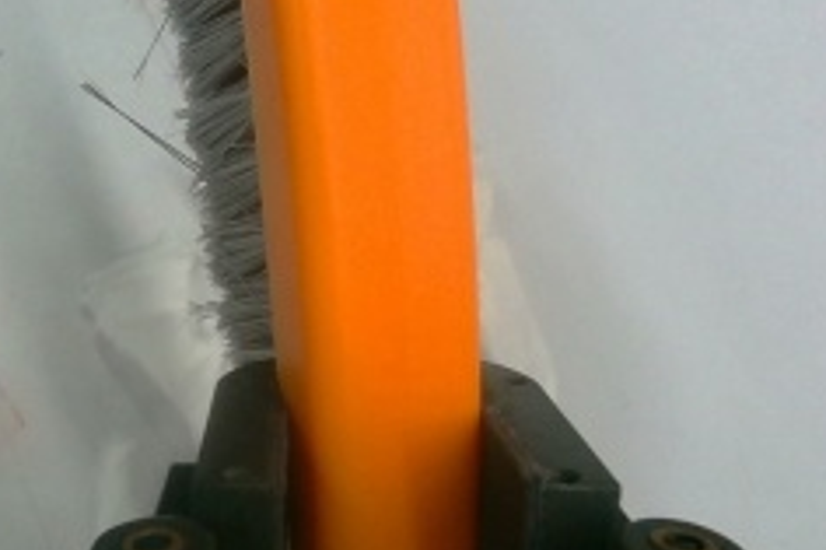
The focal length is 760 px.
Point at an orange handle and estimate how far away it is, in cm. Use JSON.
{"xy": [351, 22], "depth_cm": 8.0}
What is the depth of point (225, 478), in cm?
7.7
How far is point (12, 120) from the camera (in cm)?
24.0
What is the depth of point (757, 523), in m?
0.235
